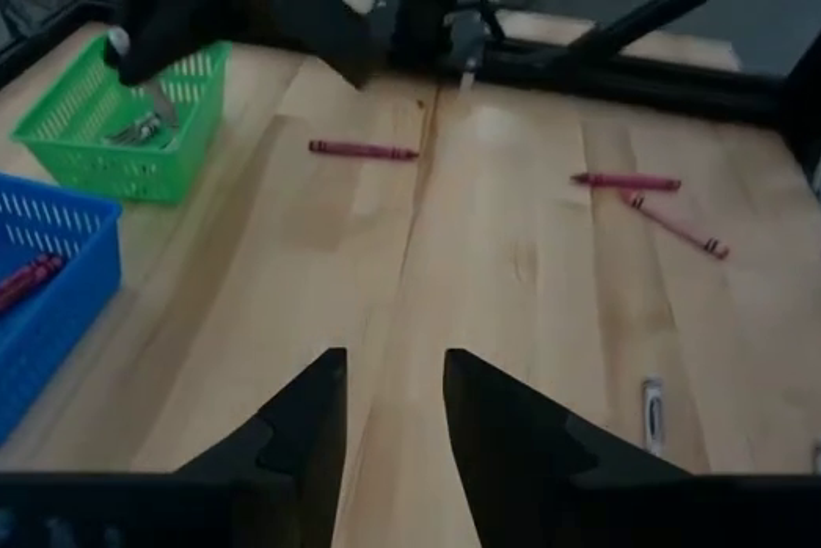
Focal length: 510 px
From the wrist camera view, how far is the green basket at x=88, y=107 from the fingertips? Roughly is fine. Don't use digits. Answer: Four hundred two millimetres.
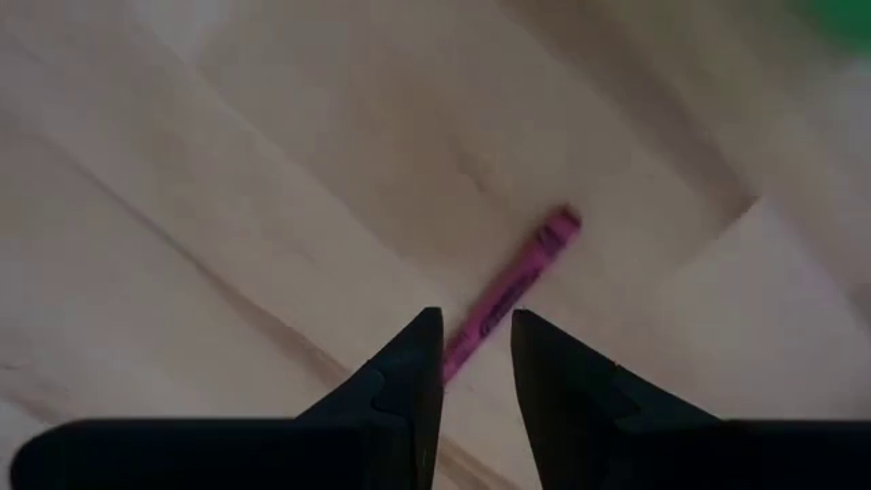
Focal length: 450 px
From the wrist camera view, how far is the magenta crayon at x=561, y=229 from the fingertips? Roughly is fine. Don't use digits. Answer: Forty-nine millimetres.
